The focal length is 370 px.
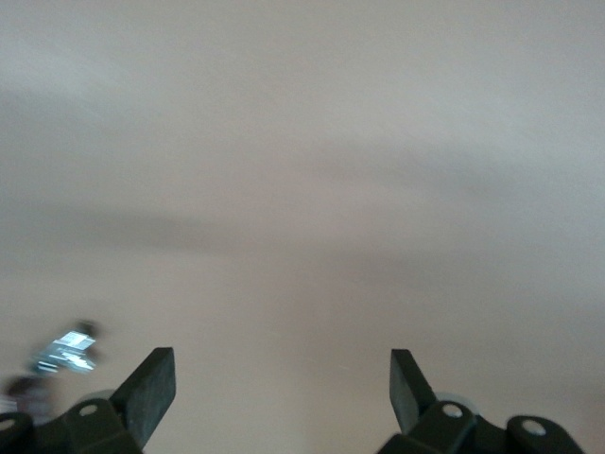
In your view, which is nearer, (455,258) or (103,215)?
(103,215)

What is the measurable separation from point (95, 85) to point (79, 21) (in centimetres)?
4.5

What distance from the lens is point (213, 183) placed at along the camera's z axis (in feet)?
1.040

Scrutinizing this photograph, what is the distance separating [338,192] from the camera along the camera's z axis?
331mm

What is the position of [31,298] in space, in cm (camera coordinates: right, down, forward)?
(-24.7, 6.1, 32.8)

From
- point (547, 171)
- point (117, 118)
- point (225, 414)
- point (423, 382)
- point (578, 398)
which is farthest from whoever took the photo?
point (578, 398)

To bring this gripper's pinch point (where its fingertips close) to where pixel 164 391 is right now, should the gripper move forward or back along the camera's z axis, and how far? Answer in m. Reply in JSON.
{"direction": "back", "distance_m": 0.022}

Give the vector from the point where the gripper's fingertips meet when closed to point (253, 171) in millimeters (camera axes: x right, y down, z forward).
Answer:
(-34, -114, 153)

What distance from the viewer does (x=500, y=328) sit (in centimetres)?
39.6

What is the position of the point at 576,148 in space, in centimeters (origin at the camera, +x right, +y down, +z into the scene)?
(25.7, -7.9, 34.5)

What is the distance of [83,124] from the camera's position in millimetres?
292

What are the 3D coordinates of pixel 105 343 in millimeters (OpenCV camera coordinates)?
(-192, 108, 348)

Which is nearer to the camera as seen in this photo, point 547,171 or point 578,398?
point 547,171

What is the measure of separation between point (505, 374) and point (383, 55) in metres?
0.367

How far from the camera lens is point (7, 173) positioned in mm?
296

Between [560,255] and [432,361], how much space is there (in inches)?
6.82

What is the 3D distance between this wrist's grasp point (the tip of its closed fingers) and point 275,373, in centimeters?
23.2

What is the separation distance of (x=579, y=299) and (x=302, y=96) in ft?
1.204

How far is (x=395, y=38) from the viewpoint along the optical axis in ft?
0.983

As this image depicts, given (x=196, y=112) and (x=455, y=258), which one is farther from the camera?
(x=455, y=258)

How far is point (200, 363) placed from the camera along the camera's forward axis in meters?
0.366

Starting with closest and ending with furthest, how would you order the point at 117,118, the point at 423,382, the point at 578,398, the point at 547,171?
the point at 423,382 < the point at 117,118 < the point at 547,171 < the point at 578,398

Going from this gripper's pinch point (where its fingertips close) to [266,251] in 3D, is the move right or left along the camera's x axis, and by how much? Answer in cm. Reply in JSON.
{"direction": "left", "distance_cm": 2.6}

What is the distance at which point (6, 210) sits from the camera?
0.304 metres

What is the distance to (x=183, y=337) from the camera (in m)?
0.355

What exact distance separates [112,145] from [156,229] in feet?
0.256

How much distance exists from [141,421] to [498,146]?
347 mm
